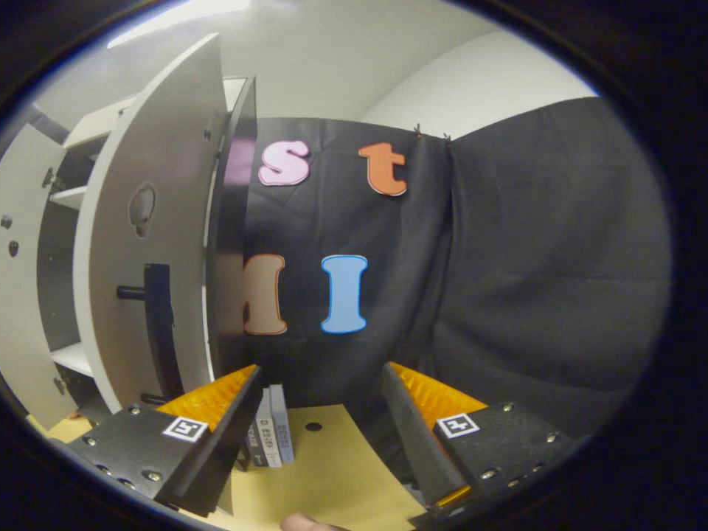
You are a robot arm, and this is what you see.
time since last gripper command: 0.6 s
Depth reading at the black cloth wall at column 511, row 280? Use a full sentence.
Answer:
From the lens, the black cloth wall at column 511, row 280 is about 661 millimeters away.
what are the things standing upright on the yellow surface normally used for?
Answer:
they look like books, which are normally used for reading.
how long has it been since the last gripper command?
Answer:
it's been 0.6 s since the last gripper command.
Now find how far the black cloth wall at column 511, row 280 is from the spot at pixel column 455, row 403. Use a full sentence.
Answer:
Between the spot at pixel column 455, row 403 and the black cloth wall at column 511, row 280, the distance is 745 millimeters.
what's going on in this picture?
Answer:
a fisheye view shows two gripper jaws in front of an open white cabinet and a black cloth with colourful letters on it.
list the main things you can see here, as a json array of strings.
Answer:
["gripper jaws", "open cabinet", "black cloth", "cut-out letters", "books", "yellow surface", "ceiling light"]
